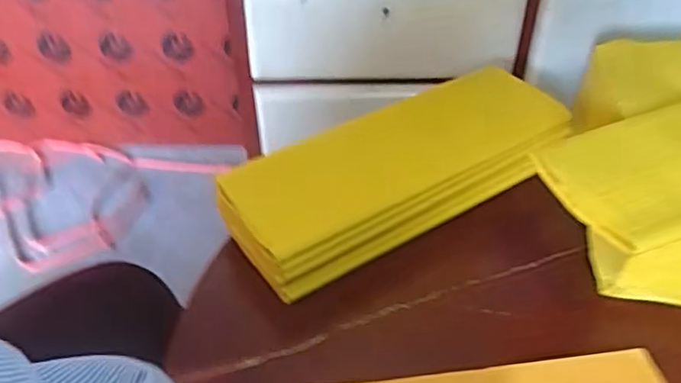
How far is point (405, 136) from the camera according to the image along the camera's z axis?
565 mm

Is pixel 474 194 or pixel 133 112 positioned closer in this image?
pixel 474 194

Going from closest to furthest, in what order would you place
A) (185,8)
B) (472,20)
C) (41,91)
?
(472,20) < (185,8) < (41,91)

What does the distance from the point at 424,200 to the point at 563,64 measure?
0.343m

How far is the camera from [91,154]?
1522mm

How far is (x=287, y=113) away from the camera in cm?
84.0

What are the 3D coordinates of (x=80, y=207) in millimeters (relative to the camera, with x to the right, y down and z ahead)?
(-585, 35, 1349)

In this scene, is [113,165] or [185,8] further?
[113,165]

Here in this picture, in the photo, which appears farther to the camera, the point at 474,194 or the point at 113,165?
the point at 113,165

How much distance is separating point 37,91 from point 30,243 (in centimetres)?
37.5

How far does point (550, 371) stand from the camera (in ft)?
1.500

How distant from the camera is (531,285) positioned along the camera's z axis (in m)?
0.529

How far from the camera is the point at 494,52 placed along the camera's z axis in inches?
29.77

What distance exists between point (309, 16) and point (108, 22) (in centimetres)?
75.1

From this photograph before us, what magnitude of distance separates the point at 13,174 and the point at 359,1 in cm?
106.4

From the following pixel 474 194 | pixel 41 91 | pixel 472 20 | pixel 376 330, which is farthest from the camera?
pixel 41 91

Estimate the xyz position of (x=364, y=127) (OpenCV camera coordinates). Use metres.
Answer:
(0.023, -0.062, 0.581)

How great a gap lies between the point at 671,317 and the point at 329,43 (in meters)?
0.486

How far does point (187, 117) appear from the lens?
1.465 meters

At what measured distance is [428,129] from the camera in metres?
0.566

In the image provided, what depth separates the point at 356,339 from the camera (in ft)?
1.587

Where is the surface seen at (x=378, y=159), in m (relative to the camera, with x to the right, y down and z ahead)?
(0.035, -0.029, 0.555)

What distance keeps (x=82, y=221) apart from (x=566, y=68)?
40.40 inches
